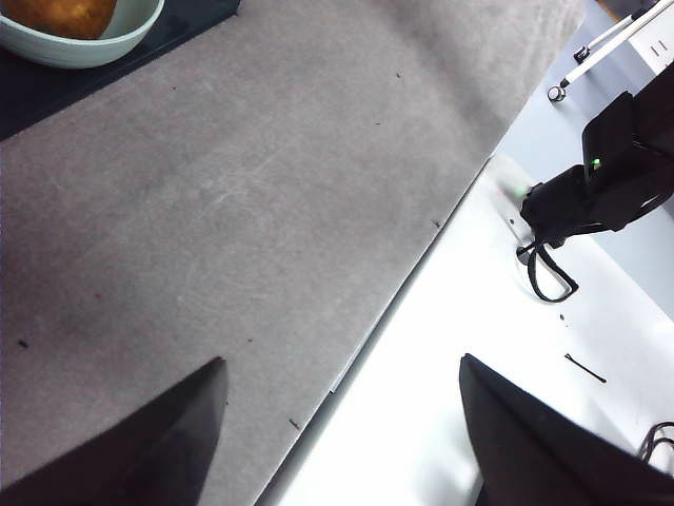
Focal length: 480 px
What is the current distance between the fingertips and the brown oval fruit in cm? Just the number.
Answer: 29.6
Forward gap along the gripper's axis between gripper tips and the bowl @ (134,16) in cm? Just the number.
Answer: 24.2
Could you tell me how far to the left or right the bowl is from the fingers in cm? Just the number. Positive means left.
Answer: 13.8
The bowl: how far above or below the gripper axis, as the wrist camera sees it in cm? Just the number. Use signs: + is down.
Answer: -10.6
